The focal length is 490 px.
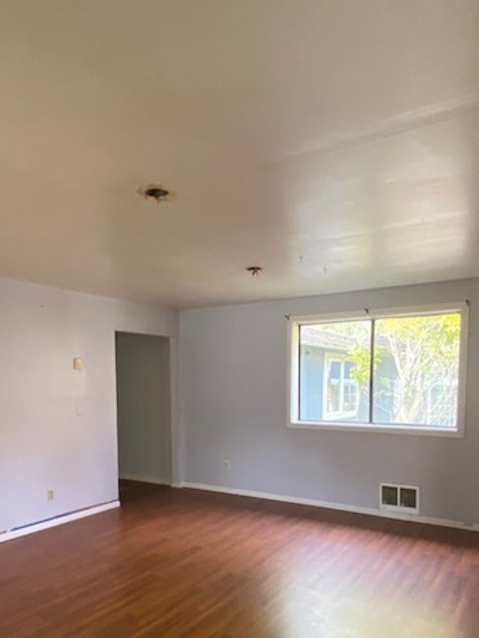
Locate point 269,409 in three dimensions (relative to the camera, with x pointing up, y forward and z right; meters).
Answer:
(-1.15, 5.86, 0.37)

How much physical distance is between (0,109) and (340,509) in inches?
191

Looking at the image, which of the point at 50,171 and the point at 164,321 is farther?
the point at 164,321

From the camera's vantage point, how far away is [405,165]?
2332 millimetres

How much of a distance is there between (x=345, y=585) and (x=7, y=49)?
11.3ft

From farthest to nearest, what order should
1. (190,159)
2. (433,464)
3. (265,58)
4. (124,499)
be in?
(124,499) > (433,464) > (190,159) > (265,58)

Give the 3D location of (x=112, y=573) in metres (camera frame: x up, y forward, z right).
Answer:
(-2.00, 3.45, -1.00)

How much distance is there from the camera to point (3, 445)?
4455 mm

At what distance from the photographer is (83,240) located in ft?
11.4

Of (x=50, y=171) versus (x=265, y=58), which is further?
(x=50, y=171)

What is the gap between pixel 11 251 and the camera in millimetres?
3753

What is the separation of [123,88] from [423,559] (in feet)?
12.6

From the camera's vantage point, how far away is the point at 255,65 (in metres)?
1.64

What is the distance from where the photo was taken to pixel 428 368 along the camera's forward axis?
16.5ft

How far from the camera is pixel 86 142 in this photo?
6.93 ft

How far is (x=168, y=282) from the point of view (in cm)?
486

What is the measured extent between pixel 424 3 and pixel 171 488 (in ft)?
19.8

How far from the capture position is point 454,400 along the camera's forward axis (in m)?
4.82

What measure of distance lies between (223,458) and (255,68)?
205 inches

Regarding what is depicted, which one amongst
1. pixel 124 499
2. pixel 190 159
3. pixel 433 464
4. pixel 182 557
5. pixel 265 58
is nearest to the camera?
pixel 265 58

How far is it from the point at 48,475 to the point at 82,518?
63 centimetres

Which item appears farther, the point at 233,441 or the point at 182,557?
the point at 233,441

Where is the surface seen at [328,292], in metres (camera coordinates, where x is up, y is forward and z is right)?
(0.22, 5.53, 0.98)
